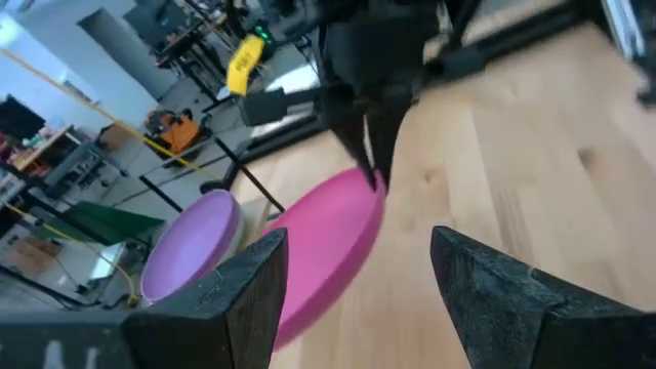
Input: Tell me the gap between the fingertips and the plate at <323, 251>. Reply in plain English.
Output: The Euclidean distance from the gripper fingertips to the plate at <323, 251> is 15.6 centimeters.
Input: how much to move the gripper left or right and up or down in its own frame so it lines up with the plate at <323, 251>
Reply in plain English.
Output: The sideways and vertical offset from the gripper's axis to the plate at <323, 251> is 1.6 centimeters left and 8.1 centimeters down.
